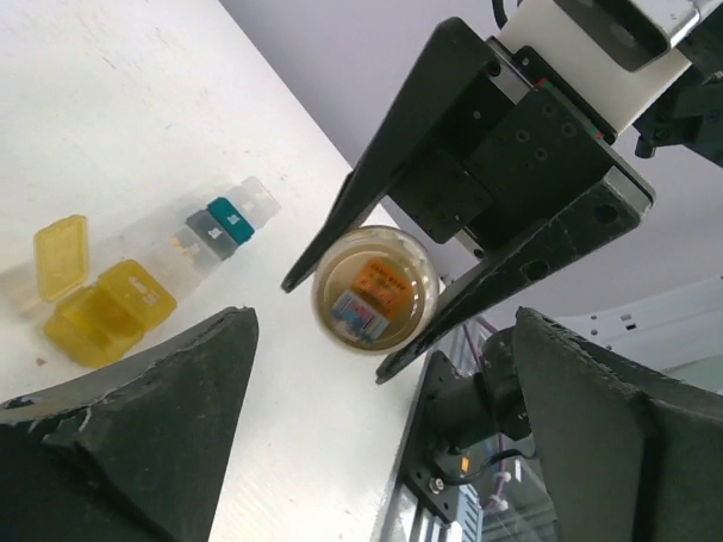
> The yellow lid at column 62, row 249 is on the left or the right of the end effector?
Hmm, left.
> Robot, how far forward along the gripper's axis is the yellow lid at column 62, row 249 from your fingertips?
I'd say 0.065 m.
